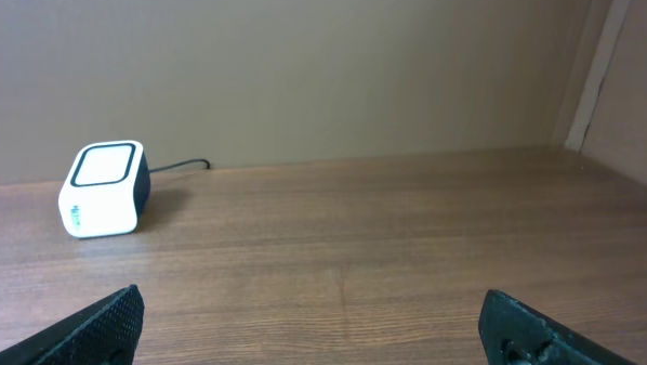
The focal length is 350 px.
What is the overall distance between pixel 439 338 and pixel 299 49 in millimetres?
440

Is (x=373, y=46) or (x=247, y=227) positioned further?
(x=373, y=46)

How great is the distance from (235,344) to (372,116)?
1.419 feet

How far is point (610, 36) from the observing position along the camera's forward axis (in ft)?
1.89

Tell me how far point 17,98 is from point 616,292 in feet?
2.69

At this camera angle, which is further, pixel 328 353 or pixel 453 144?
pixel 453 144

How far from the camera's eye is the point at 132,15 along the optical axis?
0.49 meters

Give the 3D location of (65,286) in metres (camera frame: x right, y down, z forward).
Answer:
(-0.274, 0.110, 0.362)

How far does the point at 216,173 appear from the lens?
1.963 feet

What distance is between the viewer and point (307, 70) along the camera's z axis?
562 mm

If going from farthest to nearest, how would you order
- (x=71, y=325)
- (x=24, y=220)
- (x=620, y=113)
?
(x=620, y=113), (x=24, y=220), (x=71, y=325)

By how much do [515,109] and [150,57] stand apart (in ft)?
2.03

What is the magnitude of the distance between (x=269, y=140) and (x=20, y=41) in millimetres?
394

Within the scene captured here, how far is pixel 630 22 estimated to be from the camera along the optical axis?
1.807 ft

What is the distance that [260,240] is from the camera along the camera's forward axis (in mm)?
428

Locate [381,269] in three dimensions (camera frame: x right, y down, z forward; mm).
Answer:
(62, 92, 379)

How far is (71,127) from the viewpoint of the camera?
0.56 m

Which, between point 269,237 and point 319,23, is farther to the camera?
point 319,23

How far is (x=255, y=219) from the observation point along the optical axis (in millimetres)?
471

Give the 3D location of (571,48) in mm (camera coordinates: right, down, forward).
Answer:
(414, -224, 591)

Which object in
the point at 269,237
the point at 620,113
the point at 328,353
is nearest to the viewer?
the point at 328,353

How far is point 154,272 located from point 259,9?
0.39m

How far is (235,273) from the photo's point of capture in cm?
37.7
